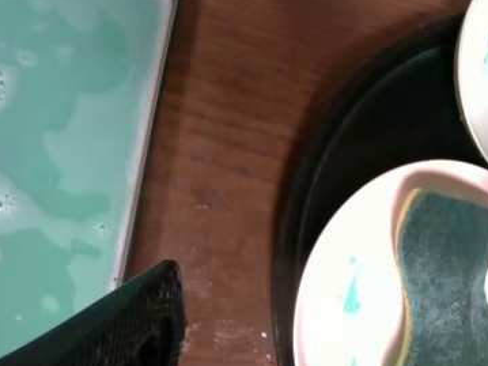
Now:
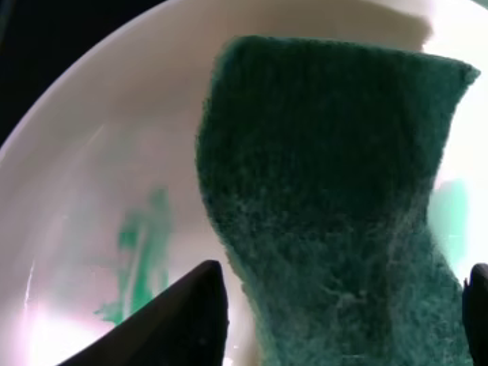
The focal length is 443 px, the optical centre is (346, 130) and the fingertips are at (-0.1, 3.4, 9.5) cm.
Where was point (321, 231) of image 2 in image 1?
[449, 275]
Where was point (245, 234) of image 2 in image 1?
[416, 271]
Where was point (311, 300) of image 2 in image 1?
[441, 303]
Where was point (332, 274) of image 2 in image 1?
[451, 293]
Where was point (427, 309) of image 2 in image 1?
[482, 323]
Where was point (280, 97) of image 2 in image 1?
[442, 218]
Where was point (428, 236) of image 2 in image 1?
[484, 291]
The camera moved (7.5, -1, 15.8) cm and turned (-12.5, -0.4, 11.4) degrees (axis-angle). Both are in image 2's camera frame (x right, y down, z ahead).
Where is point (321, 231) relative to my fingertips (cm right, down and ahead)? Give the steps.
Match in image 1: (449, 275)
Lens distortion: small
Without the rotation = (449, 275) rotated by (12.5, 0.4, -11.4) degrees = (464, 152)
Parallax in x = 464 - 321 = 143 px
Pixels from centre = 464 - 346 = 118 px
Depth = (focal length · move right - pixels from centre · move ahead) / parallax = (443 · 7.5 - 118 · 15.8) / 143 = (3322.5 - 1864.4) / 143 = 1458.1 / 143 = 10.2 cm
Right of the camera = (x - centre x) · depth / focal length = (321 - 346) · 10.2 / 443 = -0.6 cm
Down from the camera = (y - centre y) · depth / focal length = (231 - 130) · 10.2 / 443 = 2.3 cm
From the fingertips = (right, down, depth) - fingertips = (-0.6, 2.3, 10.2) - (-0.1, 3.4, 9.5) = (-0.5, -1.1, 0.7) cm
Between the fingers? maybe
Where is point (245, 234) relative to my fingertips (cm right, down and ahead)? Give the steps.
Match in image 1: (416, 271)
Lens distortion: small
Without the rotation = (416, 271) rotated by (12.5, 0.4, -11.4) degrees = (432, 155)
Parallax in x = 432 - 245 = 187 px
Pixels from centre = 432 - 346 = 86 px
Depth = (focal length · move right - pixels from centre · move ahead) / parallax = (443 · 7.5 - 86 · 15.8) / 187 = (3322.5 - 1358.8) / 187 = 1963.7 / 187 = 10.5 cm
Right of the camera = (x - centre x) · depth / focal length = (245 - 346) · 10.5 / 443 = -2.4 cm
Down from the camera = (y - centre y) · depth / focal length = (234 - 130) · 10.5 / 443 = 2.5 cm
From the fingertips = (right, down, depth) - fingertips = (-2.4, 2.5, 10.5) - (-0.1, 3.4, 9.5) = (-2.3, -0.9, 1.0) cm
Between the fingers? maybe
